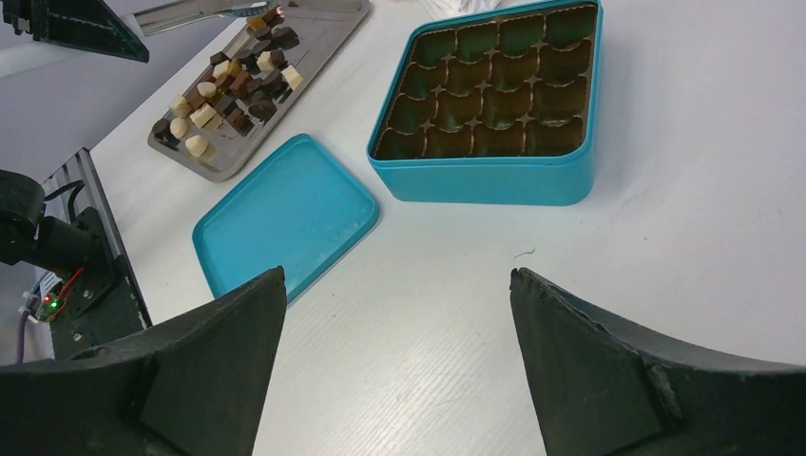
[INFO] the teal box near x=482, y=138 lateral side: right
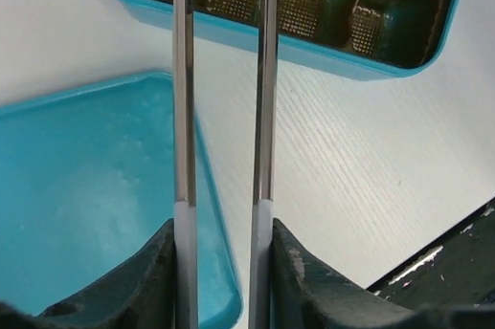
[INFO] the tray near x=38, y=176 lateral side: left
